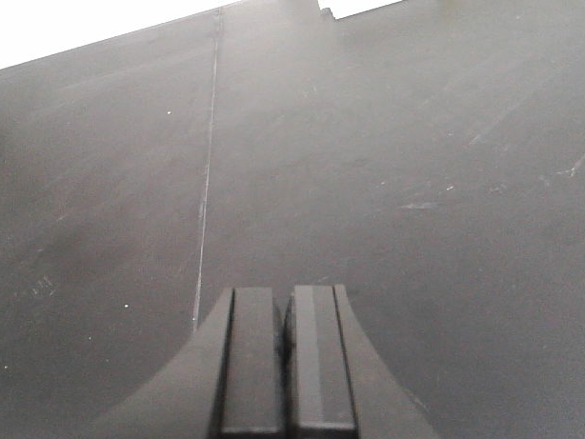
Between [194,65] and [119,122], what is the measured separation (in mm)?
132

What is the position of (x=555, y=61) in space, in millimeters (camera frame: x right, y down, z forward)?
(223, -134, 401)

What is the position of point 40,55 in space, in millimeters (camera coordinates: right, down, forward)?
(-418, -272, 768)

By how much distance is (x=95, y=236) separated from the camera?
0.37 metres

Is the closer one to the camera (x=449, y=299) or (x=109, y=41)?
(x=449, y=299)

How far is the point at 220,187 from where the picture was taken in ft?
1.25

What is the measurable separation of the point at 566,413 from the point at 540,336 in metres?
0.04

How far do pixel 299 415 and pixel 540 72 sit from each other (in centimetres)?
40.7

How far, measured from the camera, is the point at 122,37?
2.411ft

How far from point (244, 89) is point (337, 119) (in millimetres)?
137

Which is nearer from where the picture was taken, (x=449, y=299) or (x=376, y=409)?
(x=376, y=409)

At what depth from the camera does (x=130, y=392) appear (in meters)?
0.26

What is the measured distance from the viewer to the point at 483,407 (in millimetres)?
212

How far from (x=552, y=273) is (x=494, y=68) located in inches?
9.22

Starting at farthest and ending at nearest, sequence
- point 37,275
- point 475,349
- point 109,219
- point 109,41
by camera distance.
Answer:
1. point 109,41
2. point 109,219
3. point 37,275
4. point 475,349

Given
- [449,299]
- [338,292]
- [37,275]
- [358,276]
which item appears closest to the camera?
[338,292]

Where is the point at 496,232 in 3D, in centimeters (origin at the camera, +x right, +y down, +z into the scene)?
(12.0, 0.8, 28.0)

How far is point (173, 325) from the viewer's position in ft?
0.94

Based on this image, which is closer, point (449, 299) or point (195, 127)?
point (449, 299)

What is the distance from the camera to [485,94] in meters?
0.39

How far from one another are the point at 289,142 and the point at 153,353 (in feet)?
0.69

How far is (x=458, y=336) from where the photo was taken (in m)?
0.24

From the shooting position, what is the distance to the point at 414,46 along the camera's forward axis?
48.5 centimetres
